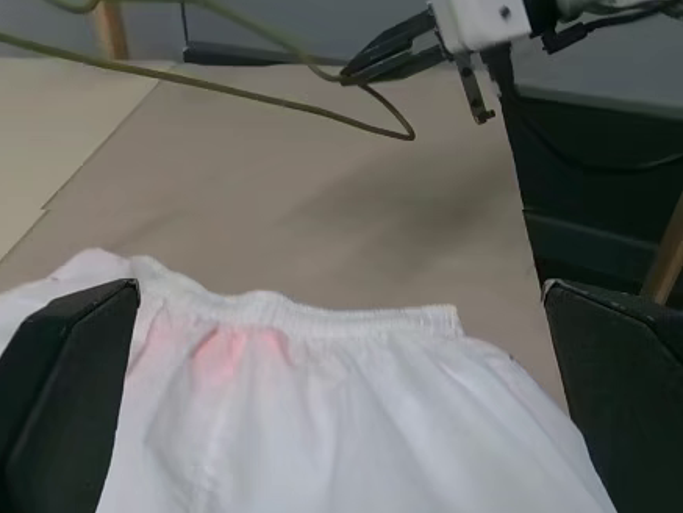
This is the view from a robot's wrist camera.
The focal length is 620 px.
nearest pick (the surface at (19,427), the surface at (489,265)):
the surface at (19,427)
distance camera to the surface at (371,491):
283 mm
depth diff the surface at (211,507) - the surface at (682,330):
191 mm
estimated depth of the surface at (233,368):
334 mm
estimated depth of the surface at (57,330):
73 mm
direct distance the surface at (233,368)–the surface at (57,330):
268 mm
